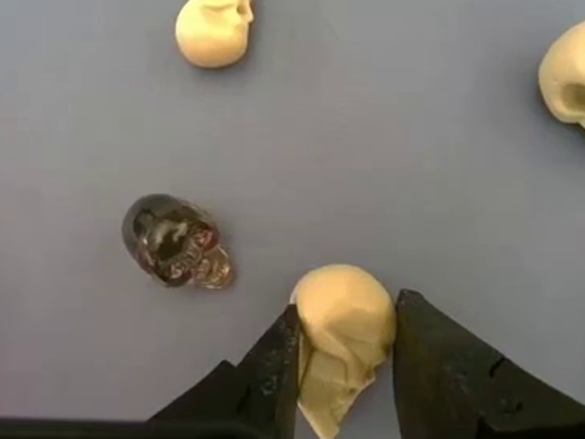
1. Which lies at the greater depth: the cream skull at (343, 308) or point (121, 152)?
point (121, 152)
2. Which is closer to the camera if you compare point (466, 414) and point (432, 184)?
point (466, 414)
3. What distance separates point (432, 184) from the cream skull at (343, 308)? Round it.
4 centimeters
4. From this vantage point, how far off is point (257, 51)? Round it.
12 centimeters
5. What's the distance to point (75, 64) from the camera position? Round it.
12 centimeters
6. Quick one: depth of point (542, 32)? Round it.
12 centimeters
